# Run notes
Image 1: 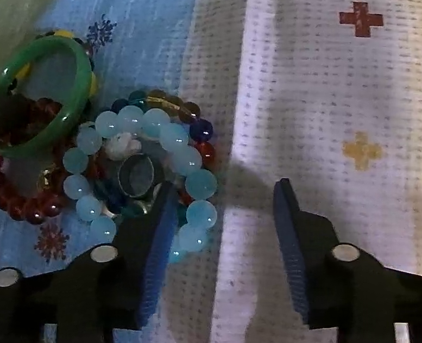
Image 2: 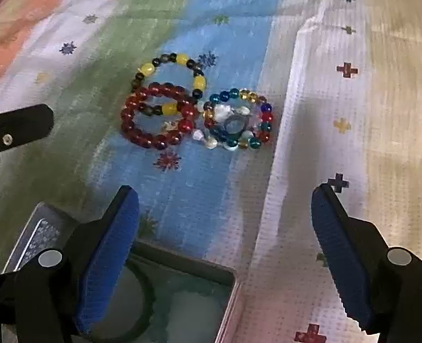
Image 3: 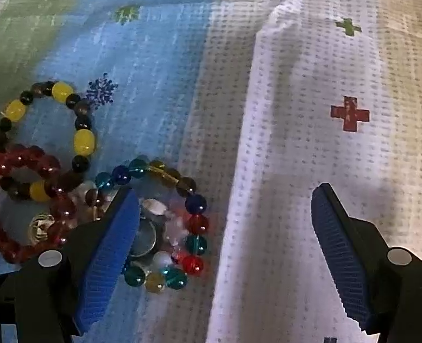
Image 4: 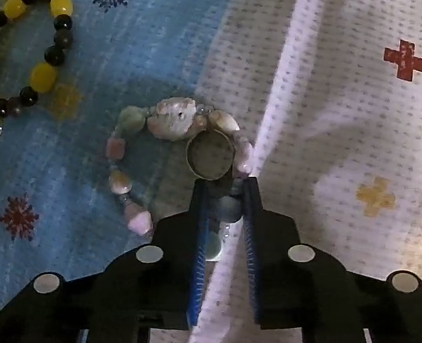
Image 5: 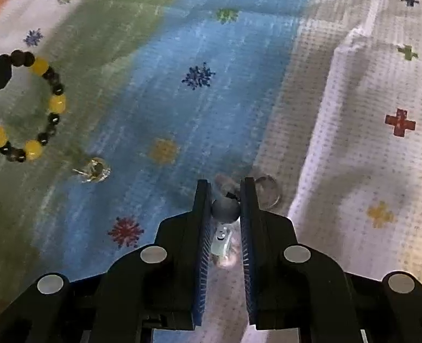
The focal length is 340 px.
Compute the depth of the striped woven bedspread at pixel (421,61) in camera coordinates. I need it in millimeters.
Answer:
191
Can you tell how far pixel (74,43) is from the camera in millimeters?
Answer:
268
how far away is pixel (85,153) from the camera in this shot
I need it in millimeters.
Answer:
227
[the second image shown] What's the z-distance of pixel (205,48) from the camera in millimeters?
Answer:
332
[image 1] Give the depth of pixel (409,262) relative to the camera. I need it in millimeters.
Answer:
108
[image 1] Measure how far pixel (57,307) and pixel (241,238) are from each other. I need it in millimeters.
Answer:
78
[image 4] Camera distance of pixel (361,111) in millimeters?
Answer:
119
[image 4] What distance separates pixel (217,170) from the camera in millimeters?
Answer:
123
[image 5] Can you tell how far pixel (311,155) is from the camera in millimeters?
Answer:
192
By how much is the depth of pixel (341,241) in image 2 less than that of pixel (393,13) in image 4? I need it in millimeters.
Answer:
30
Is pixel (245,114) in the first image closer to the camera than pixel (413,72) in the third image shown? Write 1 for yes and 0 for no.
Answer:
1
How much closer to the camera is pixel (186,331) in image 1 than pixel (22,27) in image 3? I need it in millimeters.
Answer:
88
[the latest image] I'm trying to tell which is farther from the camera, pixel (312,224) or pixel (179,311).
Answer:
pixel (312,224)
